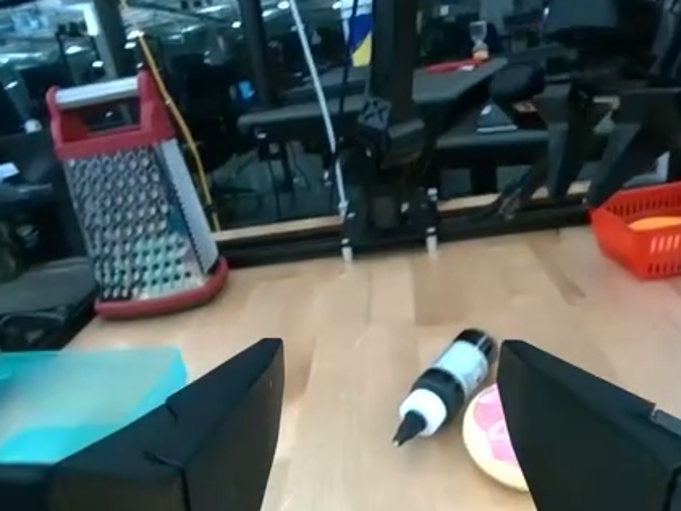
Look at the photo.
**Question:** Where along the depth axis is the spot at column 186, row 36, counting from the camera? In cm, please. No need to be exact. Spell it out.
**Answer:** Three hundred nineteen centimetres.

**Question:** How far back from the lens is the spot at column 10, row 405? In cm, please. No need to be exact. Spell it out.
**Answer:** Forty-three centimetres.

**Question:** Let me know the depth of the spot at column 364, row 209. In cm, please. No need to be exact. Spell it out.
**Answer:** Seventy-four centimetres.

